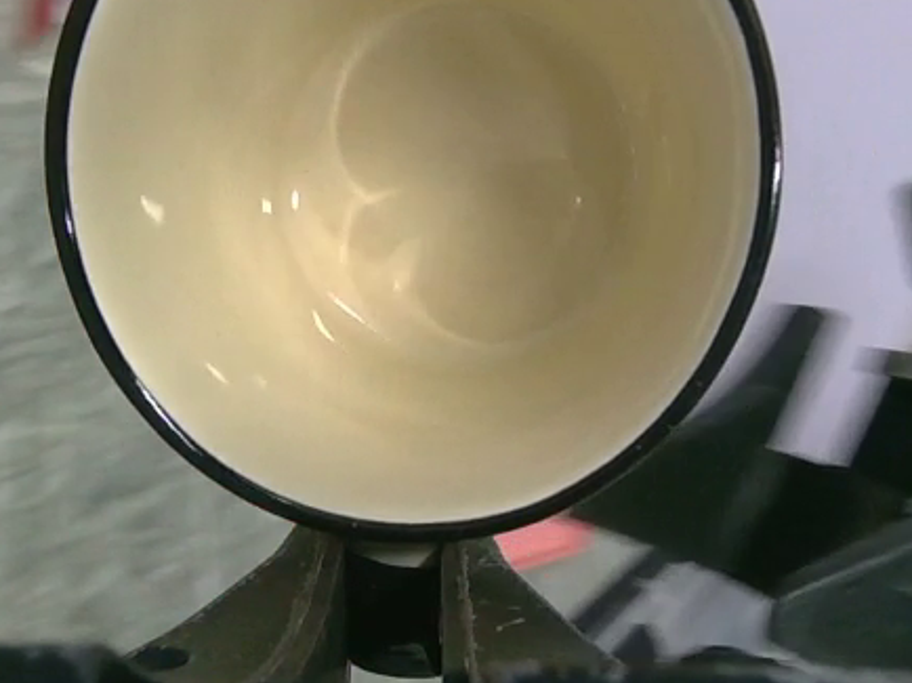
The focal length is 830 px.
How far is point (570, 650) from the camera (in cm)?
7.9
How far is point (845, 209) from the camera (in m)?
0.67
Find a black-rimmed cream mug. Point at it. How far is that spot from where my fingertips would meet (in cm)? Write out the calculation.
Where the fingertips would meet: pixel (407, 509), depth ≈ 14.9 cm
Black-rimmed cream mug: pixel (412, 175), depth ≈ 13.8 cm
Ahead = object depth − fingertip depth = 13.8 − 14.9 = -1.1 cm
Right of the fingertips ≈ 0.1 cm
Down from the fingertips ≈ -5.7 cm
Straight-line distance = √(ahead² + right² + down²) = √((-1.1)² + 0.1² + (-5.7)²) = 5.8 cm
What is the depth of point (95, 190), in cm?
10.3
